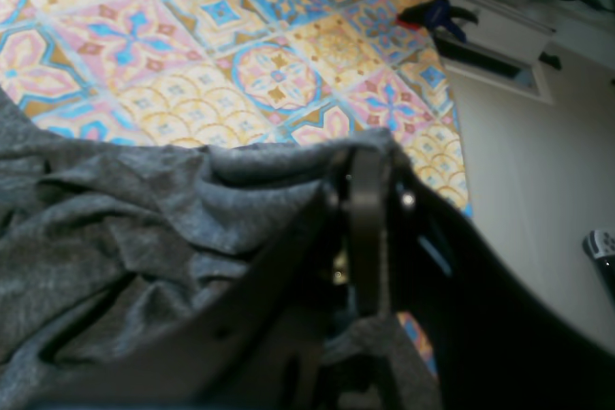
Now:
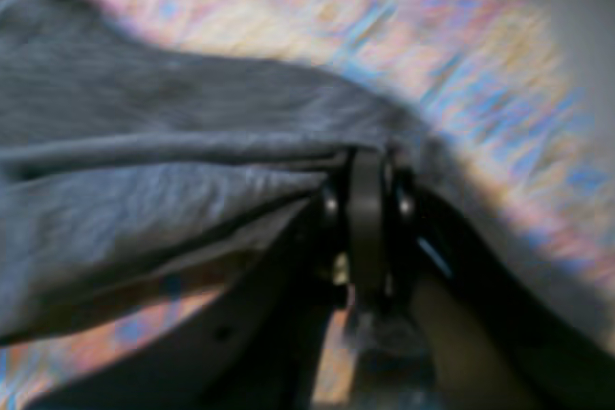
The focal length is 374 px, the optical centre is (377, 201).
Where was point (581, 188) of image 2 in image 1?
hidden
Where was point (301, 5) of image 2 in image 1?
[261, 76]
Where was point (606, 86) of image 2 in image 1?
[504, 203]
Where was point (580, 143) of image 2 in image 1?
hidden
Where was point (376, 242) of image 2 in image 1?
on the gripper
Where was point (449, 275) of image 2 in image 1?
on the gripper
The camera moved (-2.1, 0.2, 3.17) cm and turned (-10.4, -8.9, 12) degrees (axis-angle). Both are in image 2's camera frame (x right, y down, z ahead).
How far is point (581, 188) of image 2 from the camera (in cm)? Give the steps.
In image 1: hidden, so can't triangulate
Estimated depth ≈ 29.4 cm
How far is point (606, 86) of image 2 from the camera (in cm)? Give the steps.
In image 1: (504, 203)
Lens distortion: small
With the camera's turn undone = (504, 203) rotated by (10.4, 8.9, -12) degrees = (566, 97)
Disparity in x = 566 - 606 = -40 px
Pixels from centre = 566 - 377 = 189 px
Depth = (focal length * move right - pixels from centre * move ahead) / disparity = (374 * (-2.1) - 189 * 3.17) / (-40) = (-785.4 - 599.13) / (-40) = -1384.53 / (-40) = 34.6 cm
